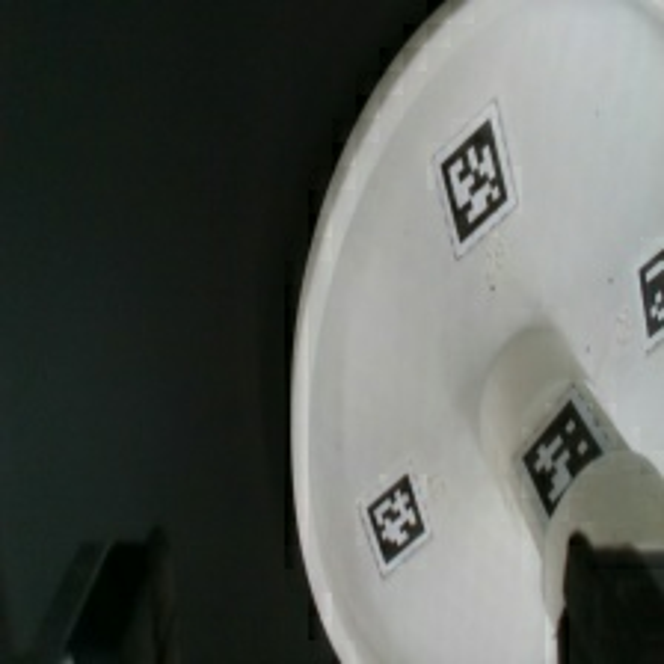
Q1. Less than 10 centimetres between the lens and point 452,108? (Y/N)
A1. N

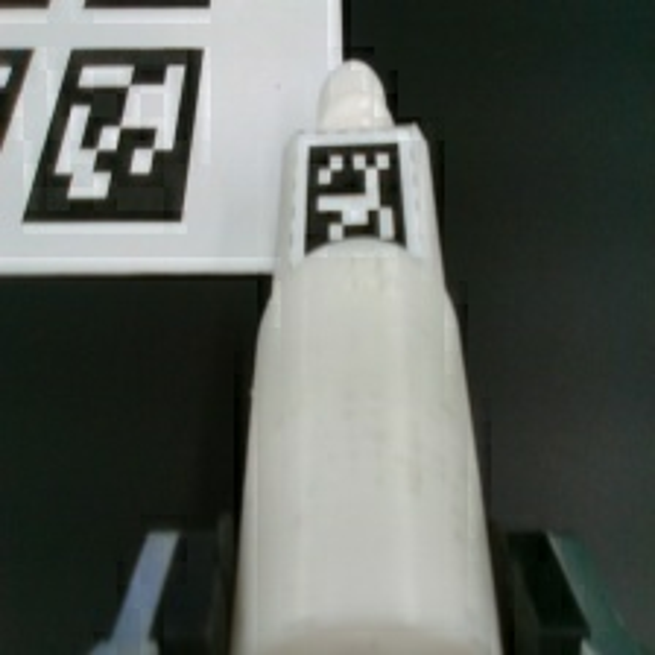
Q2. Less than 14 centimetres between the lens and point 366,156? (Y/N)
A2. Y

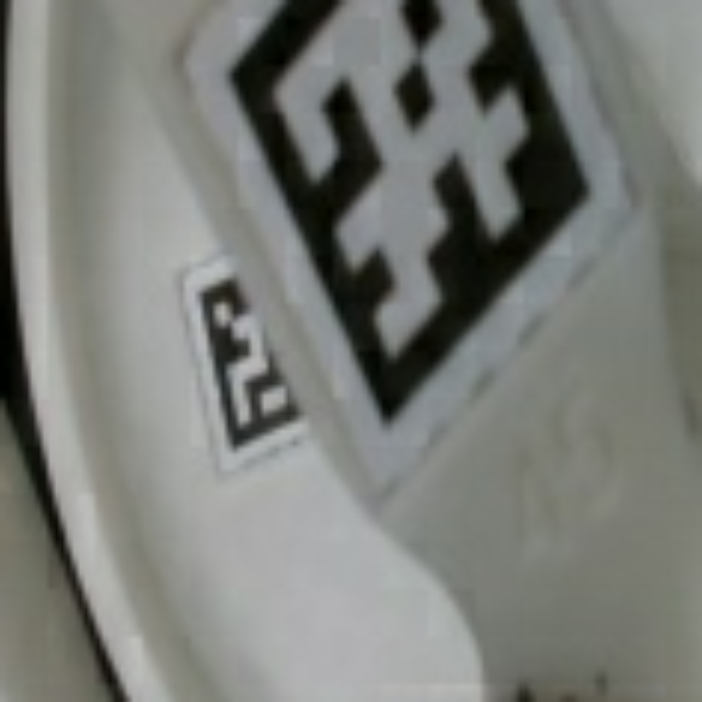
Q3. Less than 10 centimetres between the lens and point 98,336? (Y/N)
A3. N

